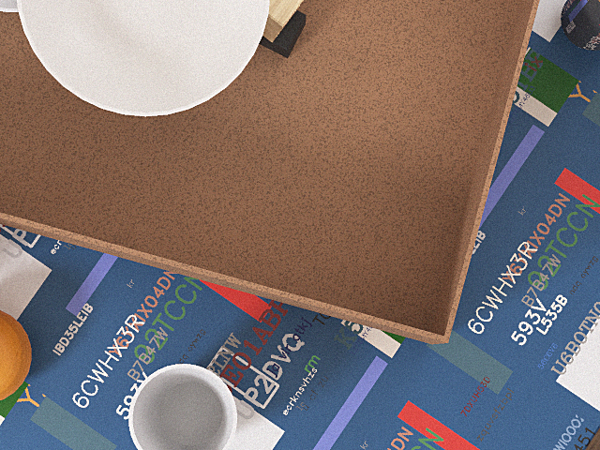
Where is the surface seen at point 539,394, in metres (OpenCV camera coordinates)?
(0.195, 0.138, 1.115)

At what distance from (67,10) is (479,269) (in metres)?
0.39

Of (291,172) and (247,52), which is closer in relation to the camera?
(247,52)

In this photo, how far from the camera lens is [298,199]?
1.13 metres

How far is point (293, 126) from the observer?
3.715ft

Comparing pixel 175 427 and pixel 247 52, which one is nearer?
pixel 247 52

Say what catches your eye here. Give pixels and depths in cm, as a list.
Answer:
- cup [183, 411]: 110.9 cm

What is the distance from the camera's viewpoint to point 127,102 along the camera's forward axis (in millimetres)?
1038

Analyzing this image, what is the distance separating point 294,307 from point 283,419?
91mm

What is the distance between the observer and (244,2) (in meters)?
1.06

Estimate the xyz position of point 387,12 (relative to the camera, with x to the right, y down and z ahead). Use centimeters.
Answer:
(7.3, -17.7, 114.2)

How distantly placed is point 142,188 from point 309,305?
0.650ft

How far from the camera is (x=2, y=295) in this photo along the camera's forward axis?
1.12 meters

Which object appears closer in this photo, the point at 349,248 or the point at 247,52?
the point at 247,52

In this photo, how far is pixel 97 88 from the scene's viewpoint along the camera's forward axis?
1038 mm

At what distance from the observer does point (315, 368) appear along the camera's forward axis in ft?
3.66

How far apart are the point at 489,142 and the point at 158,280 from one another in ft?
0.95

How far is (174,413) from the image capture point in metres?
1.11
